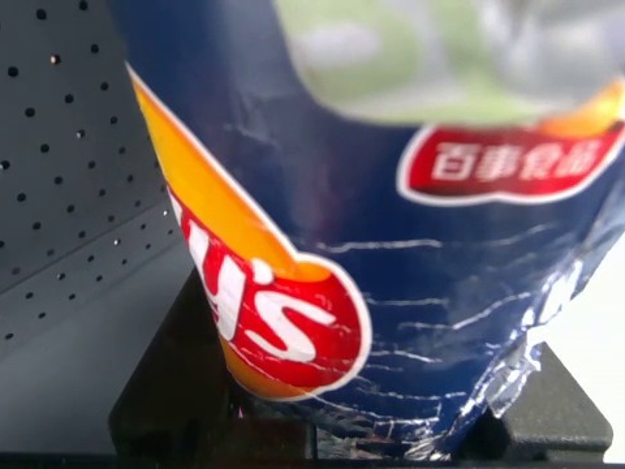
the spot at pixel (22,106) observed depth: 23.7 cm
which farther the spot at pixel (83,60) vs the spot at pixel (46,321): the spot at pixel (46,321)
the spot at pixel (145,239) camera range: 35.3 cm
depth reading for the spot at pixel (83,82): 25.8 cm
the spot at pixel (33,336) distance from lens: 30.6 cm
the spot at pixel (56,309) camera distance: 31.2 cm
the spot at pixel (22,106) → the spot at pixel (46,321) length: 16.0 cm
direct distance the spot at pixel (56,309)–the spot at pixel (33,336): 2.5 cm
